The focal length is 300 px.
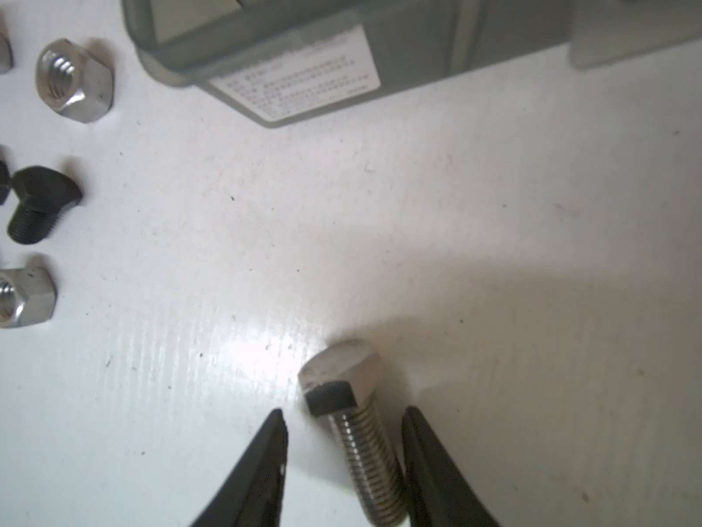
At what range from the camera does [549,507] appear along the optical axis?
9.2 centimetres

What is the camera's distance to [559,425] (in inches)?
3.54

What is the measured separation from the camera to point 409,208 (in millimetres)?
93

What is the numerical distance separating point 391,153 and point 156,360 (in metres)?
0.118

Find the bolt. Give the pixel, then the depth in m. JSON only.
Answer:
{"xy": [362, 451], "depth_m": 0.087}

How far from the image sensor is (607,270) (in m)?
0.084

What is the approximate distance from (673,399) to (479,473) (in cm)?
5.7

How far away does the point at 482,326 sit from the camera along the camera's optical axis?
9.2cm

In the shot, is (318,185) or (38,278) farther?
(38,278)

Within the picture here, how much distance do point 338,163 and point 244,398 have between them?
0.088 m

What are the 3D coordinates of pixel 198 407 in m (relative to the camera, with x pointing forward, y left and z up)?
(0.117, 0.060, -0.053)

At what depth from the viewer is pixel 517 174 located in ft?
0.283

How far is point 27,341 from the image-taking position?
135 millimetres

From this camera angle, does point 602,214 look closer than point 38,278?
Yes

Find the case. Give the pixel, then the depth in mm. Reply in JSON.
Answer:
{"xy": [483, 41], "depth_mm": 70}

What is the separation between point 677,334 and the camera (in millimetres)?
82

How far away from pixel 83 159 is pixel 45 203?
0.89 inches

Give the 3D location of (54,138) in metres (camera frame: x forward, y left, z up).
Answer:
(0.124, 0.129, 0.051)

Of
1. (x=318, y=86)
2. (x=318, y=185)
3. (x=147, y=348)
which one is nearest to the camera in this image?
(x=318, y=86)
